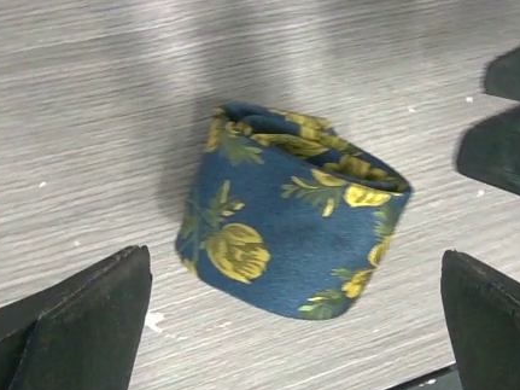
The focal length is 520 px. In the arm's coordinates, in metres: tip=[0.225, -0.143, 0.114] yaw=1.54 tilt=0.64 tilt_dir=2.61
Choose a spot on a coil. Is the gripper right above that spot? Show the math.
Coil: at (292, 211)
Where the gripper would land: (256, 210)
Offset right in the picture ≈ 0.012 m
Offset up in the picture ≈ -0.001 m
Picture right, in the arm's axes = (cos(yaw), sin(yaw)) = (cos(1.54), sin(1.54)) = (0.031, 1.000)
Picture up, in the arm's axes = (-sin(yaw), cos(yaw)) = (-1.000, 0.031)
Move = offset right * picture right + offset up * picture up = 0.012 * (0.031, 1.000) + (-0.001) * (-1.000, 0.031) = (0.001, 0.012) m
Target = tip + move = (0.225, -0.143) + (0.001, 0.012) = (0.226, -0.131) m
Distance to move = sqrt(0.001^2 + 0.012^2) = 0.012 m
Lined up (within 0.02 m)? 0.012 < 0.02, so yes
